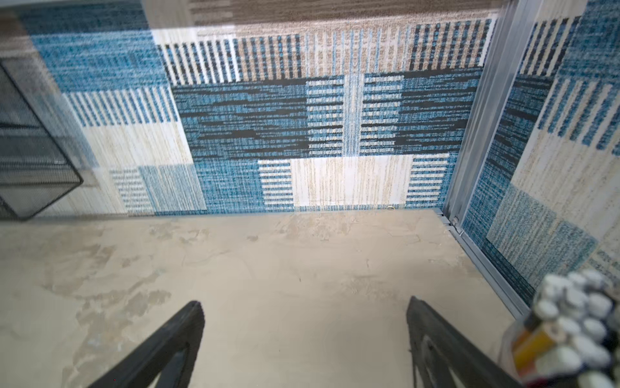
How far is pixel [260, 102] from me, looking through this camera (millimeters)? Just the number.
412
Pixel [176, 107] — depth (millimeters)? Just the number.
421
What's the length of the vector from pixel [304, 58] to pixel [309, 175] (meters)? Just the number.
0.208
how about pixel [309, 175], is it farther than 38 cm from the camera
Yes.
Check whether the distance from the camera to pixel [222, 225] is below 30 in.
Yes.
